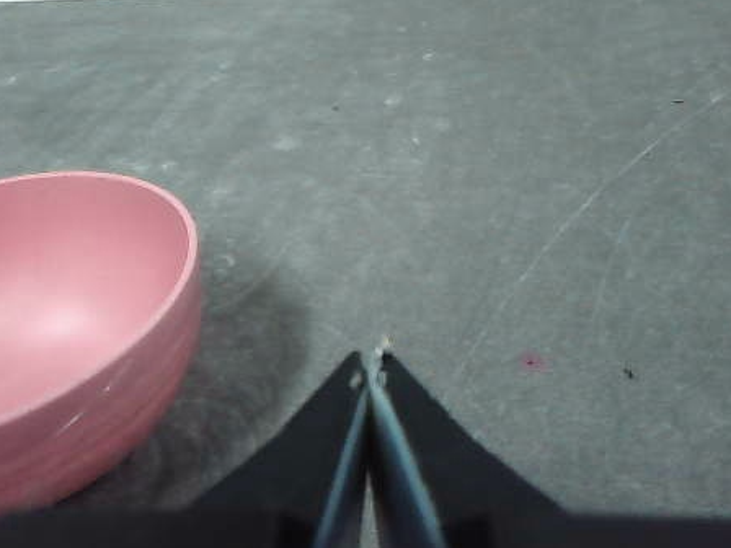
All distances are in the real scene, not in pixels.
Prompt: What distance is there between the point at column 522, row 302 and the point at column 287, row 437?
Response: 0.242 m.

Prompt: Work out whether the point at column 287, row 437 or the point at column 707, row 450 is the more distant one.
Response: The point at column 707, row 450.

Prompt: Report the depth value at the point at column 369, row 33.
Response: 0.620 m.

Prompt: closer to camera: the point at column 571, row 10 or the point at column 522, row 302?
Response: The point at column 522, row 302.

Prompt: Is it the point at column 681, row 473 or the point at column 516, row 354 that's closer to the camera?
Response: The point at column 681, row 473.

